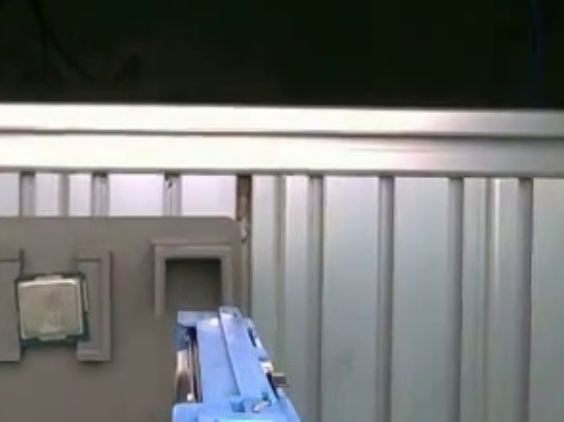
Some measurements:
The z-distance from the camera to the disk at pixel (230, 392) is 16.9 cm.
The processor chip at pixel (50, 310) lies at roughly 38.7 cm from the camera.
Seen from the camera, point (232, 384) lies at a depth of 17.3 cm.
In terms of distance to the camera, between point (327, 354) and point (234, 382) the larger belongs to point (327, 354).
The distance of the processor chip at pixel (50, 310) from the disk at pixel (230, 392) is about 24.5 cm.
